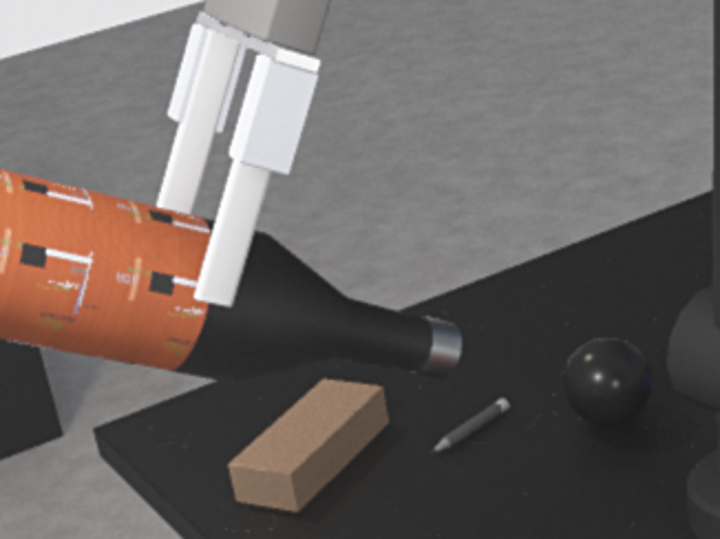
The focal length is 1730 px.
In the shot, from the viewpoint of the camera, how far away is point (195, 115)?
0.861 m

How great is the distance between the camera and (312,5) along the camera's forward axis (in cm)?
78.2

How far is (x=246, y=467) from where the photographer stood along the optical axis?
126.6 cm

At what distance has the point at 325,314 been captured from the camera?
2.786 ft
